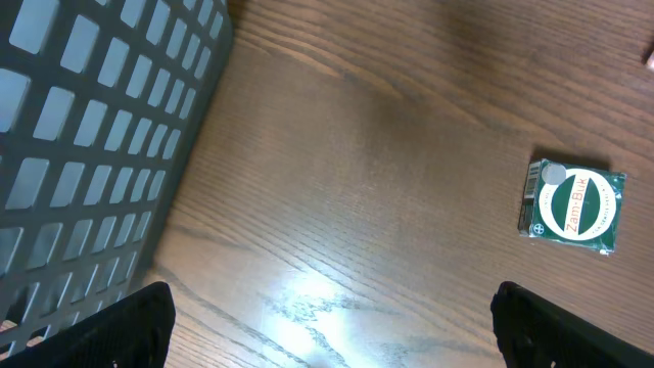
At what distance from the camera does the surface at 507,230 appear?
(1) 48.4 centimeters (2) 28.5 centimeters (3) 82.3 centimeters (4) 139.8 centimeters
2
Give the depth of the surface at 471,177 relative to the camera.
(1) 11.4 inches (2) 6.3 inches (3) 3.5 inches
1
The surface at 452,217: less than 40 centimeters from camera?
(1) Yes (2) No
1
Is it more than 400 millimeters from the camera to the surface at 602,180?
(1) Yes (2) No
2
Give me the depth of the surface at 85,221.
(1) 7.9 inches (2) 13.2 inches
1
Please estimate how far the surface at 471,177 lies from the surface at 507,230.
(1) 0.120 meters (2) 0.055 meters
2
